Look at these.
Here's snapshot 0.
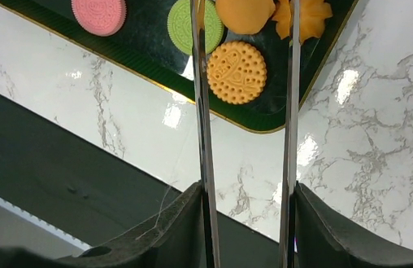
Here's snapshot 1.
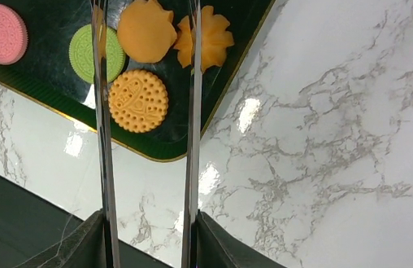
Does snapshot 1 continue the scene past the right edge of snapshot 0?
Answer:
Yes
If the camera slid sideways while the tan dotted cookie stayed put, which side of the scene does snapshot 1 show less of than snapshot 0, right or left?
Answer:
Left
